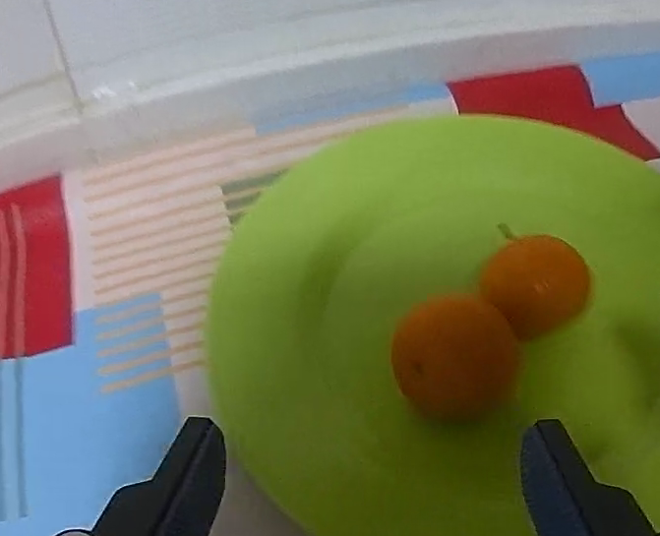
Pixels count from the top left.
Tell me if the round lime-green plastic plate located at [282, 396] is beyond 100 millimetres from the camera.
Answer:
Yes.
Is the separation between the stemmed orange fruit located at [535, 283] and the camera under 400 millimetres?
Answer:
Yes.
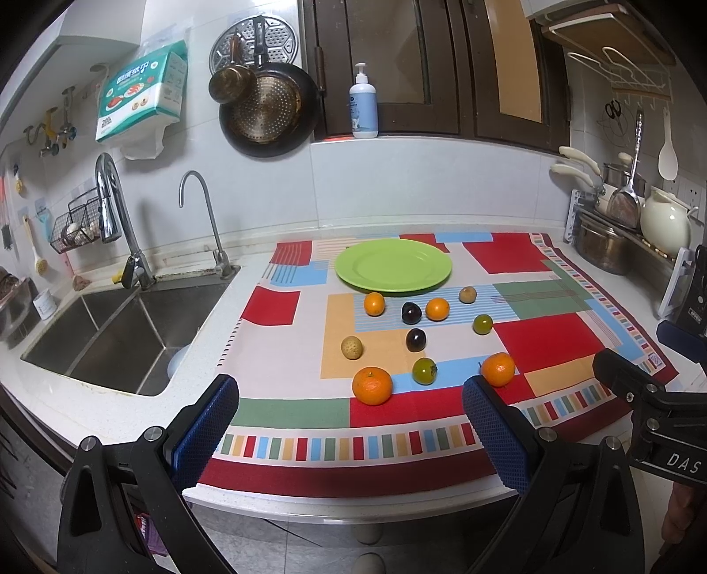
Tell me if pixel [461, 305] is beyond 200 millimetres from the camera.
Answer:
Yes.
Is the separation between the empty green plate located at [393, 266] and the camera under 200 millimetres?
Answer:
No.
